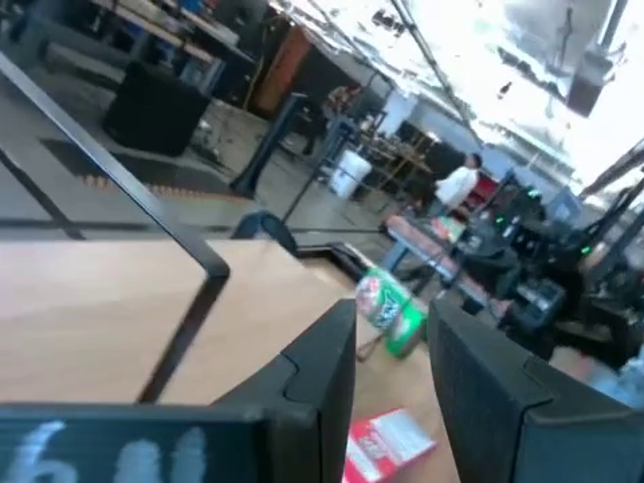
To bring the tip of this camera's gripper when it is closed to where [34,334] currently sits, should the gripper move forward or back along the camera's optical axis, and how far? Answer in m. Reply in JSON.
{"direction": "forward", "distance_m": 0.146}

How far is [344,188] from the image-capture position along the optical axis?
18.004 ft

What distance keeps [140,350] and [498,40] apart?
204.16 inches

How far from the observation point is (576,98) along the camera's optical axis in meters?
4.276

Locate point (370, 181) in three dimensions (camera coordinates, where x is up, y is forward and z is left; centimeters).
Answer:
(73.5, 535.0, -61.3)

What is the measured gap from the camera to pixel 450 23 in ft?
15.514

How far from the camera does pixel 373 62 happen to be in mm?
5076

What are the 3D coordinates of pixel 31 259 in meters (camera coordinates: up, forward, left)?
(-0.012, 0.309, 0.196)

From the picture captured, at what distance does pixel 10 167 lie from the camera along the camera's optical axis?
7.286ft

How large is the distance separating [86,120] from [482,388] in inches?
149.95

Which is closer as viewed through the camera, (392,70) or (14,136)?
(14,136)

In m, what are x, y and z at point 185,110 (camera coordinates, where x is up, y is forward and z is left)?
(1.041, 3.563, 1.075)

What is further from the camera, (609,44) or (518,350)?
(609,44)

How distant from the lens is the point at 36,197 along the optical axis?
6.926 ft

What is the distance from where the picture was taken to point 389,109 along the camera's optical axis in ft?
16.832

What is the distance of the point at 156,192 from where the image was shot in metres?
2.941

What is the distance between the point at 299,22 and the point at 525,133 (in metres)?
2.931

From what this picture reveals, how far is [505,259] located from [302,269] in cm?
26.6

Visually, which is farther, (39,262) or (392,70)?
(392,70)

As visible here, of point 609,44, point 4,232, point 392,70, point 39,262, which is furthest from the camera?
point 392,70

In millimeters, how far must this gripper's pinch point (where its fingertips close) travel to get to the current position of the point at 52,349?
225

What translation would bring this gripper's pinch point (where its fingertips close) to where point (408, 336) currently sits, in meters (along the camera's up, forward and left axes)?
(-0.112, 0.490, -0.102)

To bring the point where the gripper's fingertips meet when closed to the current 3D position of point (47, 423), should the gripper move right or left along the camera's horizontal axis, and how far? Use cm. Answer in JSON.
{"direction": "left", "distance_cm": 4.1}

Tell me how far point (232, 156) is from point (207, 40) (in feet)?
3.515

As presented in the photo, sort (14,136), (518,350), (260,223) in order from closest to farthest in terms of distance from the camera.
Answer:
(518,350), (260,223), (14,136)

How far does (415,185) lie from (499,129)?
3.730 feet

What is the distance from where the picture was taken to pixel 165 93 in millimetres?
3355
